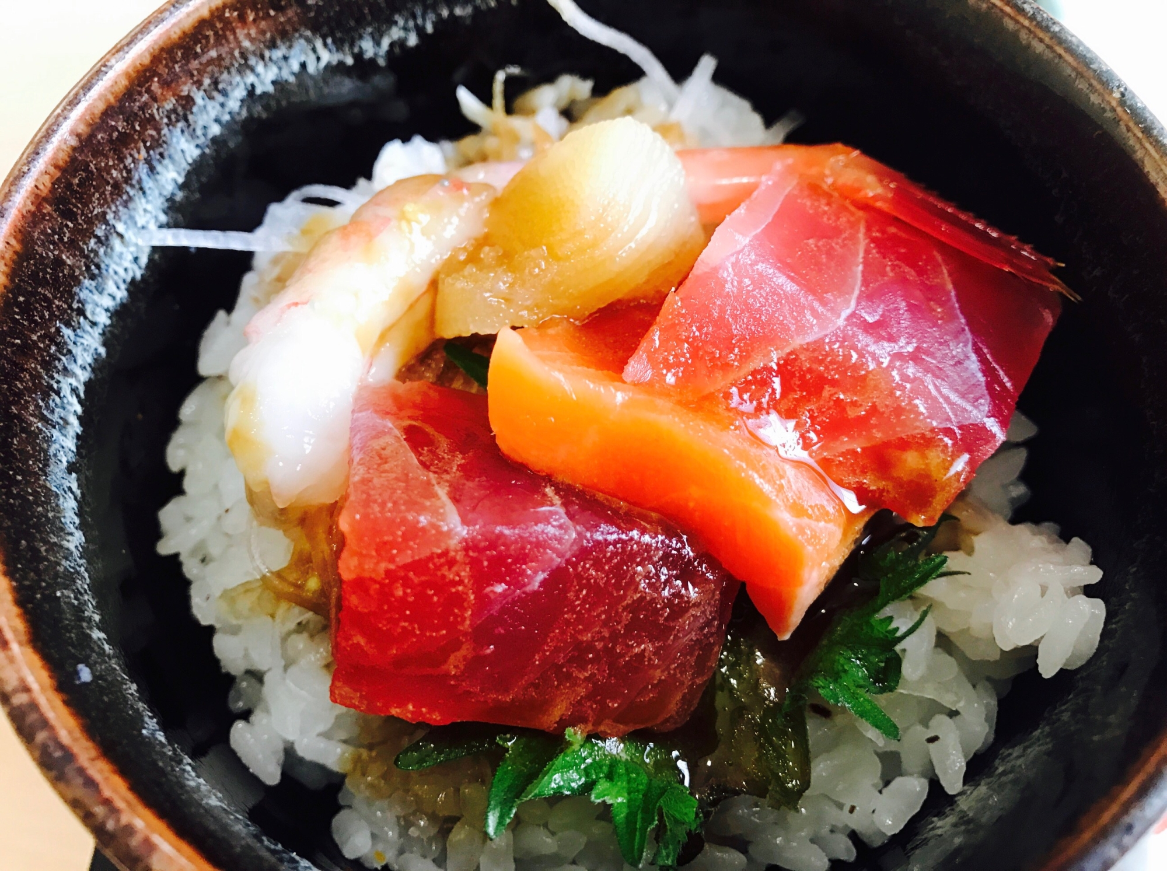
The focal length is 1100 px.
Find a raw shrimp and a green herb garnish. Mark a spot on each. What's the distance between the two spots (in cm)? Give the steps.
Raw shrimp: at (341, 334), depth ≈ 11.5 cm
Green herb garnish: at (755, 709), depth ≈ 11.6 cm
Difference in the image plane ≈ 5.9 cm
Depth difference = 11.6 − 11.5 = 0.1 cm
Distance = √(difference in the image plane² + depth difference²) = √(5.9² + 0.1²) = 5.9 cm
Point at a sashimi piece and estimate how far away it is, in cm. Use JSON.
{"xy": [851, 335], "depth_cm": 10.8}
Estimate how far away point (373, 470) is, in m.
0.104
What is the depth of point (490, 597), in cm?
10.1
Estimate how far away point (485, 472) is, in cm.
10.7
